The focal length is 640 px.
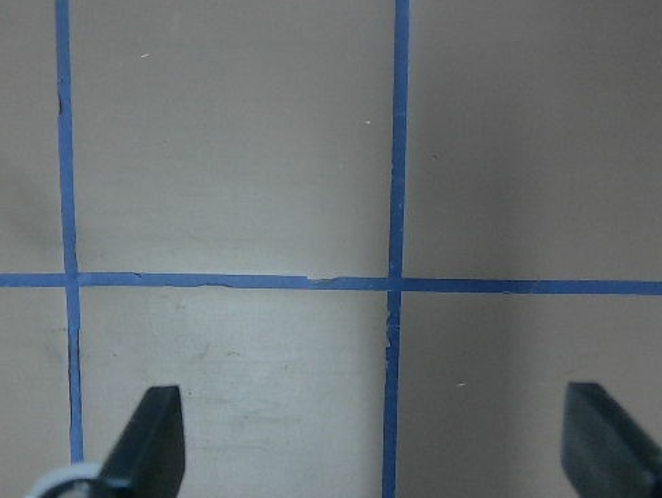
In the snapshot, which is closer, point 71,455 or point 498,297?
point 498,297

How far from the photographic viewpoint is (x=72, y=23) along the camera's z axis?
1.455ft

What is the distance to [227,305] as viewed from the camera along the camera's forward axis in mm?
464

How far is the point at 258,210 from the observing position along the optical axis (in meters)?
0.454

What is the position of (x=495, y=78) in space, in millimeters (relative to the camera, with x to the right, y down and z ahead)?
(112, -117, 435)

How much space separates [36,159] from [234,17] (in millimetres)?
176

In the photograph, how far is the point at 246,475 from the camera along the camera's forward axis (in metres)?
0.480

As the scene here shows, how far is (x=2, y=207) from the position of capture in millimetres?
462

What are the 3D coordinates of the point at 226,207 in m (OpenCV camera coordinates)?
(-0.075, -0.030, 0.455)

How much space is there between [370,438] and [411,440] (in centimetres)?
3.0

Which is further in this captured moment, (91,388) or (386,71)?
(91,388)

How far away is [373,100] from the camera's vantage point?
0.441 meters

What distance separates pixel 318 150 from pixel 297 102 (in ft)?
0.119

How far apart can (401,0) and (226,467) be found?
360 millimetres

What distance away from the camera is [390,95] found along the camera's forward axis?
44.0 centimetres

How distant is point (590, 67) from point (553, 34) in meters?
0.033

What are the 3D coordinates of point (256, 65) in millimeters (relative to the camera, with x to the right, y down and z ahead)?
(-52, -127, 441)

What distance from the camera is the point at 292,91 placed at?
0.443 meters

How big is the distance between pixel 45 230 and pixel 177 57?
0.158 m

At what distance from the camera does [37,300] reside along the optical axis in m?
0.470
